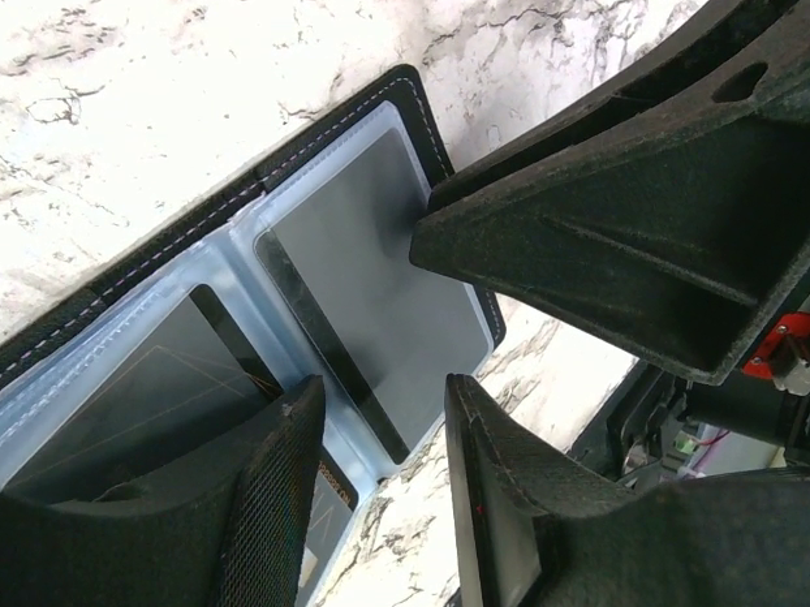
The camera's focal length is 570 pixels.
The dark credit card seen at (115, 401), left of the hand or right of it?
left
